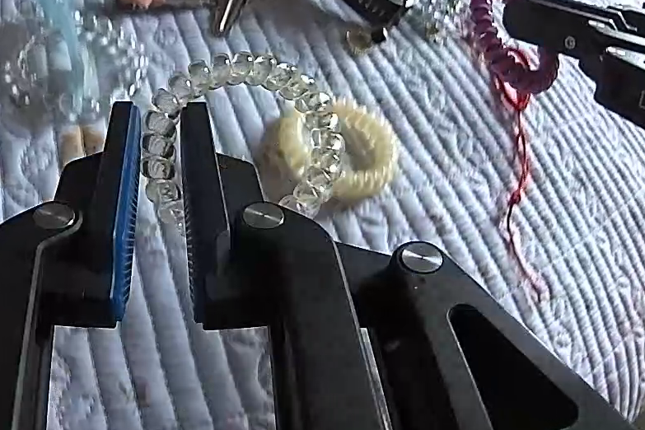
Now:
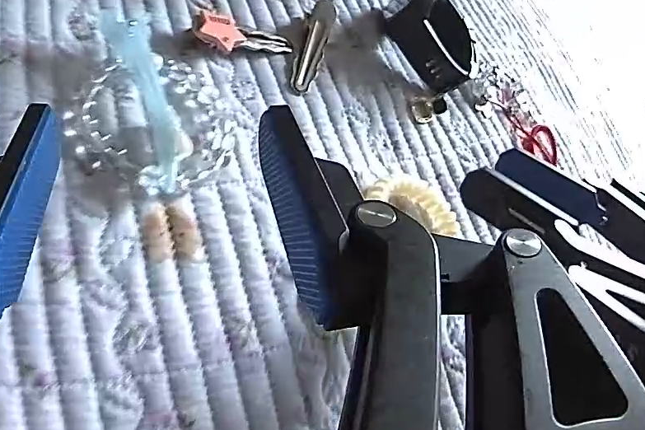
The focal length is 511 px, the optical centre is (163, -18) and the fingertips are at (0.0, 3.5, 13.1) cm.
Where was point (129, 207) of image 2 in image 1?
[50, 129]
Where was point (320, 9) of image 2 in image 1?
out of view
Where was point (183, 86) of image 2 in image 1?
[107, 38]
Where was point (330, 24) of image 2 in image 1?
out of view
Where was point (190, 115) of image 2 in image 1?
[111, 59]
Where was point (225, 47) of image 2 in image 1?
[143, 4]
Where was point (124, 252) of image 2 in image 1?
[43, 163]
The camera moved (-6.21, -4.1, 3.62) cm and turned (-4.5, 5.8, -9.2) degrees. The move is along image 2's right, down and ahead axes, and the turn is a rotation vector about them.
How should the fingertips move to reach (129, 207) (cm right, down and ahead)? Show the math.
In image 1: (50, 129)
Lens distortion: large, but it mostly cancels out here
Without the rotation = (50, 129) rotated by (4.5, -5.8, 9.2) degrees = (-22, 66)
Disparity in x = -22 - 129 = -151 px
Pixels from centre = -22 - 163 = -185 px
Depth = (focal length * move right - pixels from centre * move ahead) / disparity = (511 * (-6.21) - (-185) * 3.62) / (-151) = (-3173.31 - (-669.7)) / (-151) = -2503.61 / (-151) = 16.6 cm
Right of the camera ≈ -1.2 cm
Down from the camera ≈ 7.9 cm
Offset = (right, down, depth) - fingertips = (-1.2, 7.9, 16.6) - (0.0, 3.5, 13.1) = (-1.2, 4.4, 3.5) cm
Between the fingers? no
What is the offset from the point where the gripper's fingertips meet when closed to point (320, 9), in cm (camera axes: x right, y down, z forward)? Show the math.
In image 1: out of view, so can't triangulate
Estimated depth ≈ 25.1 cm
Right of the camera ≈ 8.0 cm
Down from the camera ≈ 1.4 cm
Offset = (right, down, depth) - fingertips = (8.0, 1.4, 25.1) - (0.0, 3.5, 13.1) = (8.0, -2.1, 12.0) cm
Between the fingers? no
